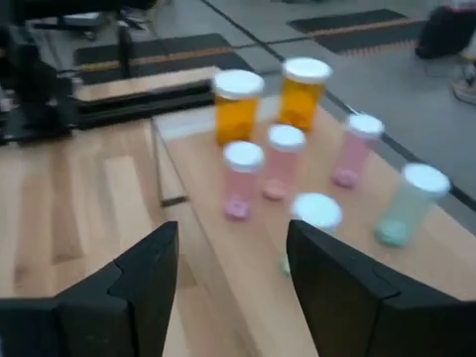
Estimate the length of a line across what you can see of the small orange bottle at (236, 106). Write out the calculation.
Actual size ≈ 3.9 cm
Edges: (215, 108), (257, 105)
Apparent size = sqrt((257 - 215)^2 + (108 - 105)^2) = 42 px
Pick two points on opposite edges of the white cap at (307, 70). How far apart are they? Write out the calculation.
Actual size ≈ 4.8 cm
Edges: (283, 70), (331, 70)
Apparent size = 331 - 283 = 48 px
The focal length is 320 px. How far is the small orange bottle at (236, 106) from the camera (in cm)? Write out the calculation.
Depth = focal length * actual size / apparent size = 320 * 3.9 / 42 = 29.7 cm
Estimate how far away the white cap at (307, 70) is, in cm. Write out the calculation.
Depth = focal length * actual size / apparent size = 320 * 4.8 / 48 = 32.0 cm
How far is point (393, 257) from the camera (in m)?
0.23
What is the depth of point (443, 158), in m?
1.89
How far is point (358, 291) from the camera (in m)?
0.06
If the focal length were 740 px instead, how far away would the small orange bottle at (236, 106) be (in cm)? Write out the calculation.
Depth = focal length * actual size / apparent size = 740 * 3.9 / 42 = 68.7 cm
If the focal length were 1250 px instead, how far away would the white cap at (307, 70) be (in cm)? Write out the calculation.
Depth = focal length * actual size / apparent size = 1250 * 4.8 / 48 = 125.0 cm
